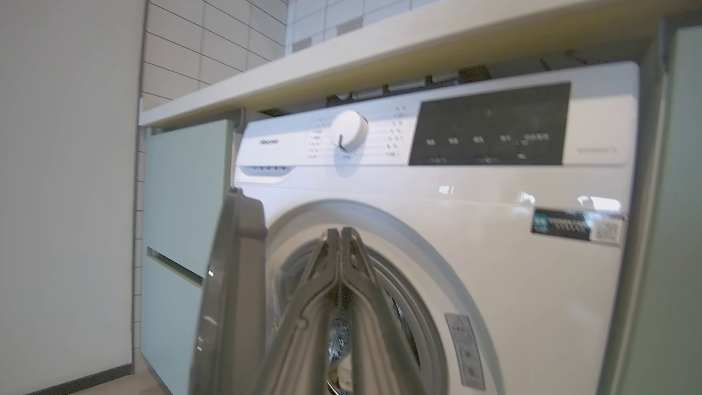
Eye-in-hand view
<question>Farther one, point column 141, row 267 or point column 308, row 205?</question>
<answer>point column 141, row 267</answer>
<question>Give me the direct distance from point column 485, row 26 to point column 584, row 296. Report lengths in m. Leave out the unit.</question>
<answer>0.250</answer>
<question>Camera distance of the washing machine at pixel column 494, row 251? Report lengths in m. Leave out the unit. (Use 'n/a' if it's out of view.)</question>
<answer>0.274</answer>
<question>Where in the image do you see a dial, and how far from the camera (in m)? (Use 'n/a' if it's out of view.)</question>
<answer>column 348, row 130, 0.369 m</answer>
